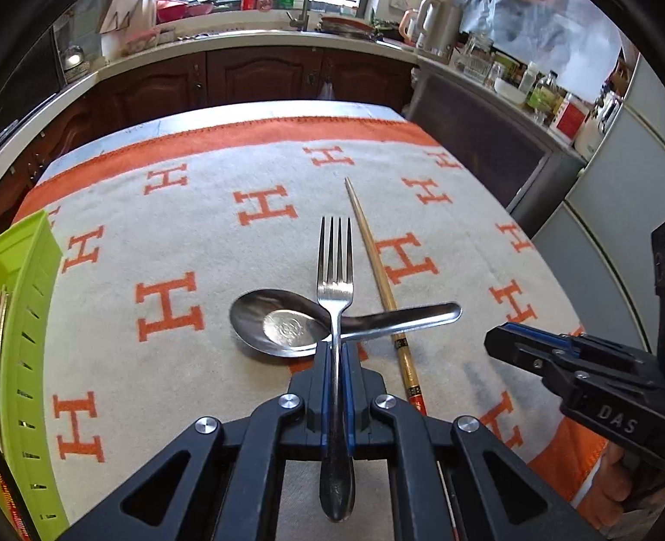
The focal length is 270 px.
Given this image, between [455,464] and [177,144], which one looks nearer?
[455,464]

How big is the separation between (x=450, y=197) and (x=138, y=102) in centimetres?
87.5

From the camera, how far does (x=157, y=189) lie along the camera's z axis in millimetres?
204

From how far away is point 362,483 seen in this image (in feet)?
0.342

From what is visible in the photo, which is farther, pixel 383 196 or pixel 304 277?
pixel 383 196

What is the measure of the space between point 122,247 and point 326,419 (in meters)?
0.198

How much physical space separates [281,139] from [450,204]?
20.6cm

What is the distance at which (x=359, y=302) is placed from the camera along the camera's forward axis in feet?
0.559

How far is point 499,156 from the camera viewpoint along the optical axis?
22.91 inches

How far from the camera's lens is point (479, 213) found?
0.267 m

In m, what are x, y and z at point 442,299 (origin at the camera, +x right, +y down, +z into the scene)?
(0.082, 0.021, 0.184)

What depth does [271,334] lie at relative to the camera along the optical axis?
0.140m

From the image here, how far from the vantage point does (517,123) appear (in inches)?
19.04

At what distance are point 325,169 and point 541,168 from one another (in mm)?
584

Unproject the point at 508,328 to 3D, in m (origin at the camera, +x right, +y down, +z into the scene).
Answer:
(0.109, 0.035, 0.135)

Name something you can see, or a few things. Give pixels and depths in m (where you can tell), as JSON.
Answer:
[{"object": "cream-and-orange H-patterned cloth", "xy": [181, 232], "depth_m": 0.180}, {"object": "long wooden chopstick", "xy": [376, 267], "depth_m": 0.186}, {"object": "lime-green slotted plastic tray", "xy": [26, 336]}, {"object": "shiny steel spoon", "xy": [285, 325], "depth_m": 0.143}, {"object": "silver metal fork", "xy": [335, 294], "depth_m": 0.146}]

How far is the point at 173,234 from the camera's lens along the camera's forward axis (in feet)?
0.582

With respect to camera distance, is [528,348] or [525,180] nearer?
[528,348]
